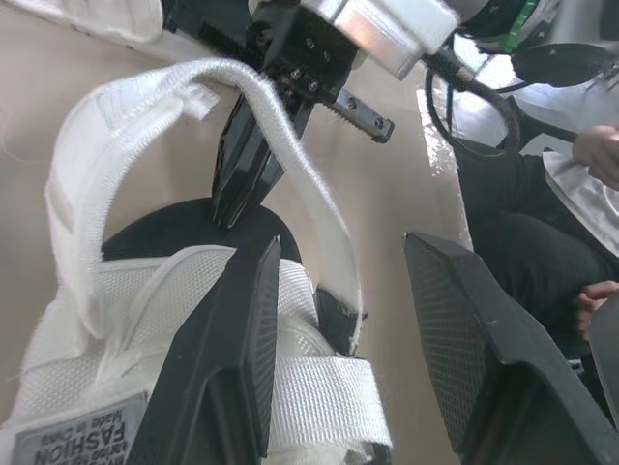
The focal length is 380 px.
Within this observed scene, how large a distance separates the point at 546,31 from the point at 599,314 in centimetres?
19.6

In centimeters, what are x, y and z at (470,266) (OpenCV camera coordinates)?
(3.0, 0.7, 7.3)

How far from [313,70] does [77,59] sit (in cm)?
16.5

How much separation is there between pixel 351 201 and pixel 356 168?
3.3 cm

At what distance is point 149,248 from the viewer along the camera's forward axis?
0.166 meters

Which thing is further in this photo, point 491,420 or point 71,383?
point 71,383

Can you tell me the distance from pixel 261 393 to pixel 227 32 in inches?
6.84

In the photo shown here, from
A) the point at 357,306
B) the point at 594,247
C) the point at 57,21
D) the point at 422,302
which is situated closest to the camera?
the point at 422,302

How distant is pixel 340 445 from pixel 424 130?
0.308m

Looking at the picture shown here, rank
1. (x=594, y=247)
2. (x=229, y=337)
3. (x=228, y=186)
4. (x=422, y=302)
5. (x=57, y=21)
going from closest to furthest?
(x=229, y=337), (x=422, y=302), (x=228, y=186), (x=57, y=21), (x=594, y=247)

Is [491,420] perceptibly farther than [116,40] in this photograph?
No

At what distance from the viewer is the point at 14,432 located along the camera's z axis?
0.087m

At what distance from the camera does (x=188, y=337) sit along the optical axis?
2.47 inches

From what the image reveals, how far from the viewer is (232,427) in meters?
0.060

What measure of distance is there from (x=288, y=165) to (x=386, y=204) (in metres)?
0.177

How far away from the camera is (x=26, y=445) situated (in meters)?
0.085

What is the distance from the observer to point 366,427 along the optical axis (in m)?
0.091

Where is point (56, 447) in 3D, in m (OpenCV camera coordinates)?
(-0.058, 0.049, 0.085)

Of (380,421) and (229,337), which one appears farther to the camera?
(380,421)

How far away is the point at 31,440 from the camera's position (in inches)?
3.38

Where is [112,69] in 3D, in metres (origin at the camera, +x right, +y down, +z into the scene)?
(-0.127, -0.104, 0.240)

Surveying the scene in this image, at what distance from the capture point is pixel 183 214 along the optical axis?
0.181 m

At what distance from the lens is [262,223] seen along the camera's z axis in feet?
0.631
